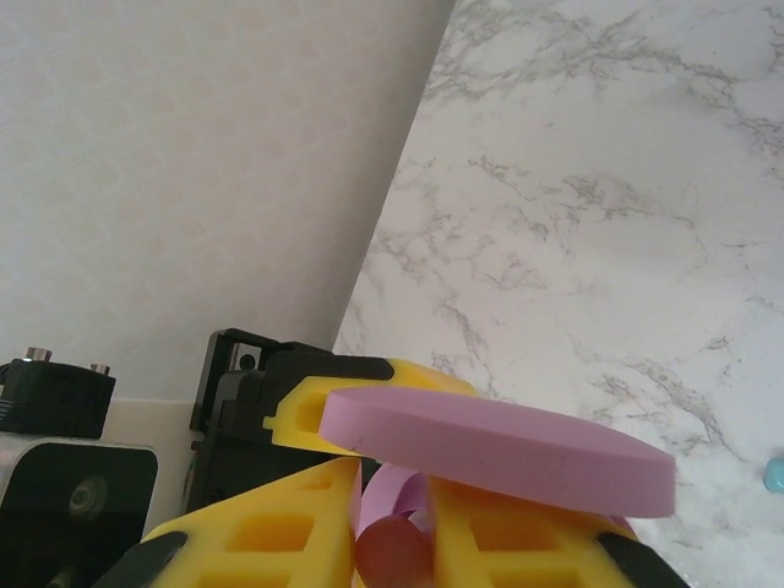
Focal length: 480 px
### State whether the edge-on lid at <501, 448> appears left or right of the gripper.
Right

